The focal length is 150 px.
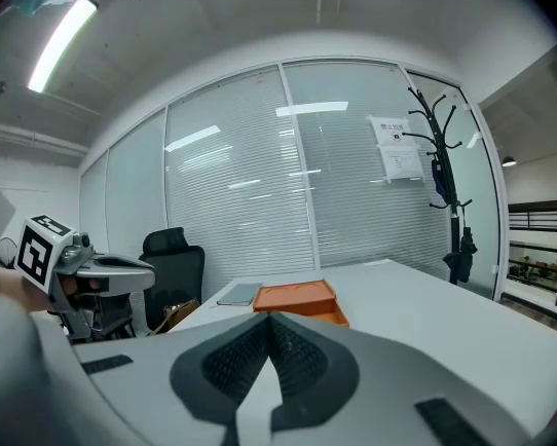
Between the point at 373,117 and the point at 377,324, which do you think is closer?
the point at 377,324

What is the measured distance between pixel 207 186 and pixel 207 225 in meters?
0.28

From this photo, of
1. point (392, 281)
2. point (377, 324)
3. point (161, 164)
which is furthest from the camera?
point (161, 164)

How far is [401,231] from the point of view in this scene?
2.922 feet

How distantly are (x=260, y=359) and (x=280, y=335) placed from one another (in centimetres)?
2.5

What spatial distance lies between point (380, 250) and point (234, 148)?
3.935 ft

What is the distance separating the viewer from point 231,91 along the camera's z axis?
41.34 inches

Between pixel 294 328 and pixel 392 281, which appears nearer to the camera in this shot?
pixel 294 328

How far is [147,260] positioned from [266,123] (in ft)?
4.17

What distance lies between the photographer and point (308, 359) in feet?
0.20

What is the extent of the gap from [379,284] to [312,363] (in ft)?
2.24

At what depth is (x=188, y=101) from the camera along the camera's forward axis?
110.2cm

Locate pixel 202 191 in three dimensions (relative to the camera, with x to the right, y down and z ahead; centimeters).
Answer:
(-54.5, -23.5, 104.4)

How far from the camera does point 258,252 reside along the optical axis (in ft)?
3.25

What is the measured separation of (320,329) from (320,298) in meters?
0.38

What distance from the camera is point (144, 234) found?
3.625 ft

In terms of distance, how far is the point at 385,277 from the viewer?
0.61 metres

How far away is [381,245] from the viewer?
907 mm

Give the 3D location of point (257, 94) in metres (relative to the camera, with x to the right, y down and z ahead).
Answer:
(-0.146, -1.011, 1.021)

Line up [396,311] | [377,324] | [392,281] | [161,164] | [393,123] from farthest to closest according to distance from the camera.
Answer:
[161,164] > [393,123] > [392,281] > [396,311] > [377,324]

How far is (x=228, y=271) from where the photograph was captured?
1009mm

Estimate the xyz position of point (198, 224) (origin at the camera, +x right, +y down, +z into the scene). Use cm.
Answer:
(-57.8, 0.6, 104.3)
